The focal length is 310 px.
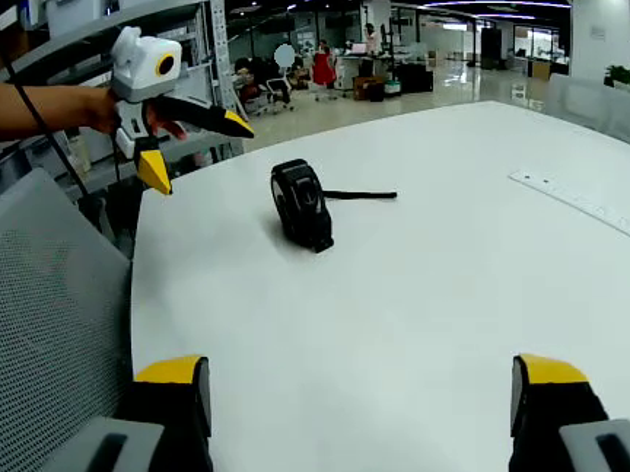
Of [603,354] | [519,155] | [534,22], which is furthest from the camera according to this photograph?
[534,22]

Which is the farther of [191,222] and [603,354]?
[191,222]

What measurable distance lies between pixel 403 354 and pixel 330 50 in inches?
227.53

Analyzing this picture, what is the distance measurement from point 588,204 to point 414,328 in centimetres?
37.4

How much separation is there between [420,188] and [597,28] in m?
5.703

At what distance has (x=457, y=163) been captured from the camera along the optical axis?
511 mm

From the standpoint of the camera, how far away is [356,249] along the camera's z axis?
0.346 metres

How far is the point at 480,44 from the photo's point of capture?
4.489 meters

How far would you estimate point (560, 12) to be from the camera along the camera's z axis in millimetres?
3253

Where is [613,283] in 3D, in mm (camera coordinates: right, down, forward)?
(320, 61, 216)

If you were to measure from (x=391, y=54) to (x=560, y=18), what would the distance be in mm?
3660

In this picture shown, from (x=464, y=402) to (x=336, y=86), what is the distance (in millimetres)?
5459

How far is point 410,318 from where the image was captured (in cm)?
25.5

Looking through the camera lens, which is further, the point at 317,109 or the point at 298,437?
the point at 317,109

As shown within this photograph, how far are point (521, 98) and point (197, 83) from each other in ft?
14.791

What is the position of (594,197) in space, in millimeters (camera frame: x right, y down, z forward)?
(459, -58, 353)

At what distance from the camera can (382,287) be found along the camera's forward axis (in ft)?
0.960

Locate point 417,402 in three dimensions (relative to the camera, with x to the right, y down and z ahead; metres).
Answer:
(0.069, 0.121, 0.189)

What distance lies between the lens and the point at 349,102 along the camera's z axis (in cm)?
439.3

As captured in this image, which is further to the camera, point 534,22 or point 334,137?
point 534,22

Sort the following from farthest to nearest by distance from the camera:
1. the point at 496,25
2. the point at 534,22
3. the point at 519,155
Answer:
the point at 496,25, the point at 534,22, the point at 519,155

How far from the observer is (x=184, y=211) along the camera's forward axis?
1.606 feet

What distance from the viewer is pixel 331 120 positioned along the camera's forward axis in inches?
142.86
